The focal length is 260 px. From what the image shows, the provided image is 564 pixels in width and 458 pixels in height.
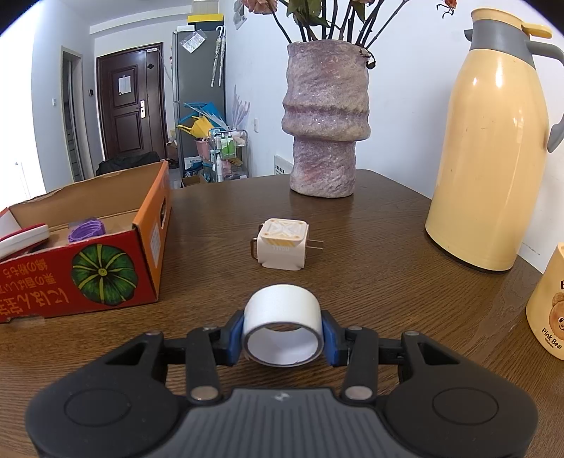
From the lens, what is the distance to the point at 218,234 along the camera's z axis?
0.298 m

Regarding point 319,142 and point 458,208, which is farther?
point 319,142

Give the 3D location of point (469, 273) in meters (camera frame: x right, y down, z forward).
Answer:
(0.206, 0.021, 0.236)

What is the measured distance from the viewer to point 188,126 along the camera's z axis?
2.263m

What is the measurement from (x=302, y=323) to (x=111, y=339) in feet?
0.504

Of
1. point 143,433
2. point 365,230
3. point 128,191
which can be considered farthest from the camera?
point 128,191

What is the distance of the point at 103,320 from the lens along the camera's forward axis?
0.585 feet

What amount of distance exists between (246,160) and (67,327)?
182.8 cm

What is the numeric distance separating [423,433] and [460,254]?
277 mm

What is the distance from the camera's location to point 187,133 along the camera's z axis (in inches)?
95.57

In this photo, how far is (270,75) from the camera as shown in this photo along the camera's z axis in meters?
1.192

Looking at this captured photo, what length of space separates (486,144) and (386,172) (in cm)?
44.4

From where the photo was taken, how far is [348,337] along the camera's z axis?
0.318ft

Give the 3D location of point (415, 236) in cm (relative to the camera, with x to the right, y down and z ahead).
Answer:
(16.7, -2.2, 30.2)

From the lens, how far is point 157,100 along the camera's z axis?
341.9 cm

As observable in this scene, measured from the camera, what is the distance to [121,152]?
3.604 meters

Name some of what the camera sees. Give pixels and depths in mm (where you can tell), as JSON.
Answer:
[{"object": "orange carton", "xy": [106, 271], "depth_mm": 168}, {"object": "tape roll", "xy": [282, 326]}]

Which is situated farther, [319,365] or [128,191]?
[128,191]
